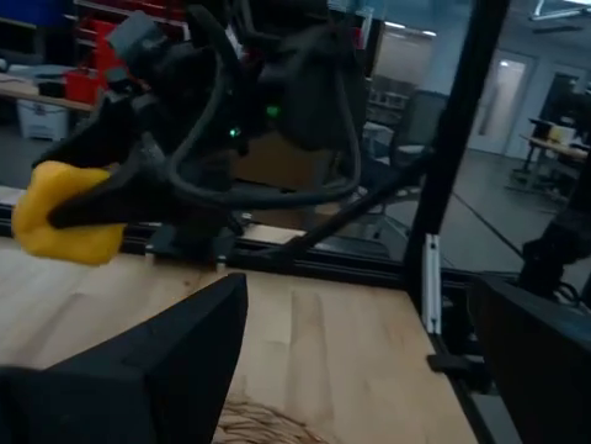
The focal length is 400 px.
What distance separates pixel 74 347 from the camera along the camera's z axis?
0.439 meters

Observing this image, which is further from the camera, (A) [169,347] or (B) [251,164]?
(B) [251,164]

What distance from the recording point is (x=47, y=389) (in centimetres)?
4.2

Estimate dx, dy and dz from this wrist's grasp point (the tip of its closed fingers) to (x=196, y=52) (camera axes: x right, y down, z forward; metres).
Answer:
(-0.082, -0.129, 0.154)

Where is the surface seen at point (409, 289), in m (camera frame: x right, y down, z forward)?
(0.188, 0.111, 0.645)

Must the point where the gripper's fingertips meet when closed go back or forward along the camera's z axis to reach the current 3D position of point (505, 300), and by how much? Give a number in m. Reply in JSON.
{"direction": "back", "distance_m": 0.023}

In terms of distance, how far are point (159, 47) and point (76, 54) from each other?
14.961 ft

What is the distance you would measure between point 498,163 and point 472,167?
12.99 inches

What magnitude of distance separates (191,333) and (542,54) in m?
5.858

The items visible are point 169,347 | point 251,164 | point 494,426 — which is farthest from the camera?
point 251,164

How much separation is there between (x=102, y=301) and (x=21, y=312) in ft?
0.268

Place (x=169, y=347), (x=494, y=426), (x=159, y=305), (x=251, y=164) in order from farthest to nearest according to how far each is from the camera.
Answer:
(x=251, y=164) > (x=159, y=305) > (x=494, y=426) > (x=169, y=347)

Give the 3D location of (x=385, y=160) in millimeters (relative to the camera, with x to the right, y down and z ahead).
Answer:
(725, -486, 3142)

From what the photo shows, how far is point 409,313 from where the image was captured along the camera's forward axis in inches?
23.40

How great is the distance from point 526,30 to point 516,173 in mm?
1725

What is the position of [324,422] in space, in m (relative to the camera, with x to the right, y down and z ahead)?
(0.029, 0.198, 0.390)

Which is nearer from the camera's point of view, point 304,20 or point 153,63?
point 153,63

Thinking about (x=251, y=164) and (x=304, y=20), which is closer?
(x=304, y=20)

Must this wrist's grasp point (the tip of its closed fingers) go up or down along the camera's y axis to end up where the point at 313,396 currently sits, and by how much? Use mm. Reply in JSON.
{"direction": "down", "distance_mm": 164}

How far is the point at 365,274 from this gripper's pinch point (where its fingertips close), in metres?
0.559

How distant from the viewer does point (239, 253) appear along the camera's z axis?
2.095 ft

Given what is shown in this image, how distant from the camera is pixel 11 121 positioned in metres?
4.264

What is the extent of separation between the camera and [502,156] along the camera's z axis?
4933 millimetres

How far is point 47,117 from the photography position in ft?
13.162

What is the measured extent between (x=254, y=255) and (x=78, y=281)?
9.48 inches

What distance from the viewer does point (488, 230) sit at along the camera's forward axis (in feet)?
11.768

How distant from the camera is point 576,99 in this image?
460.3 cm
